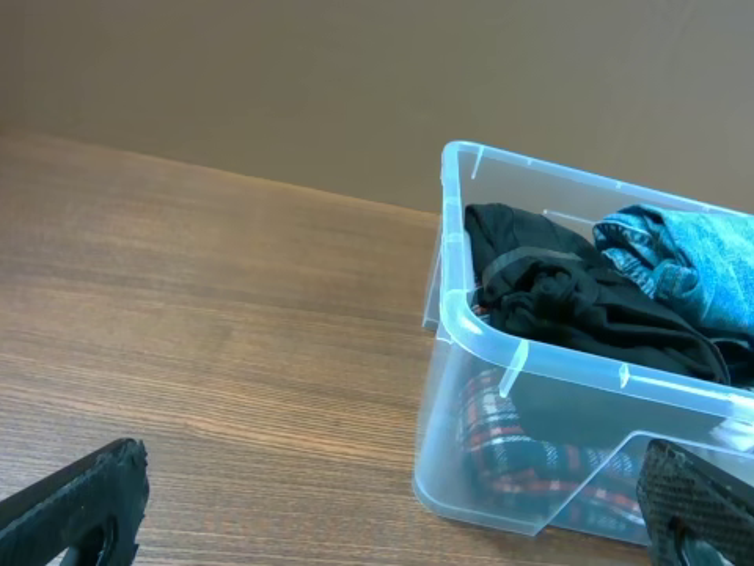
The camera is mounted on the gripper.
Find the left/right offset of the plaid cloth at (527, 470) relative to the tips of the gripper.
6.3 centimeters to the right
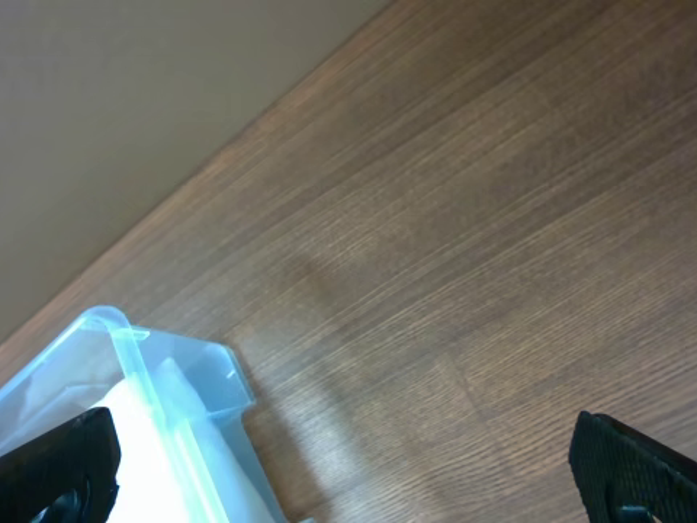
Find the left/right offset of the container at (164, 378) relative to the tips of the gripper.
12.7 centimeters to the left
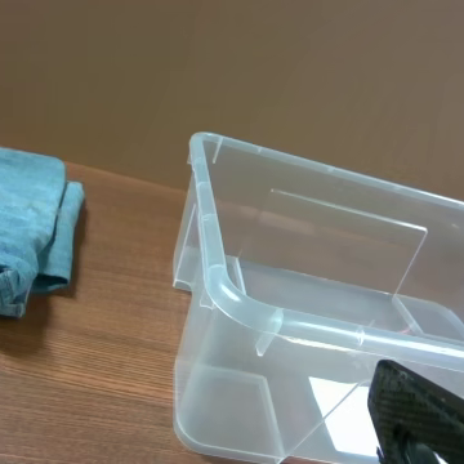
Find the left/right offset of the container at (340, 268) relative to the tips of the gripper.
20.0 centimeters to the right
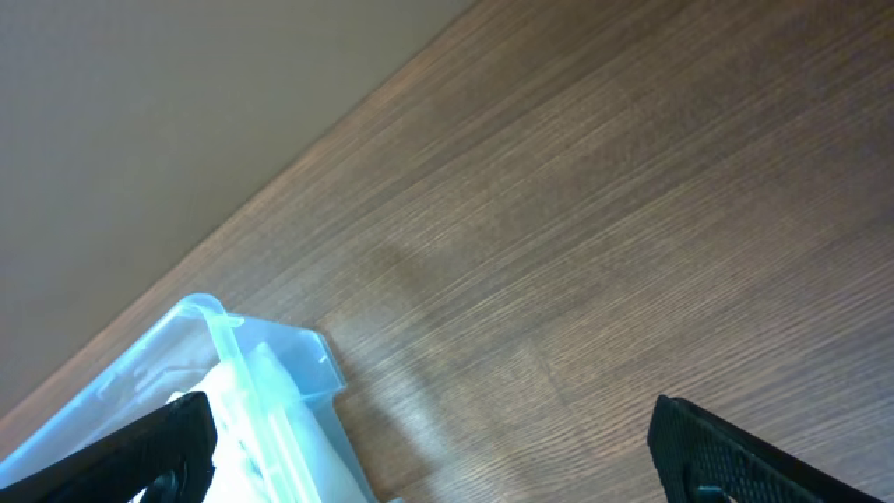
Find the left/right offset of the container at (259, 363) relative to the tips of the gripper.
12.7 centimeters to the left
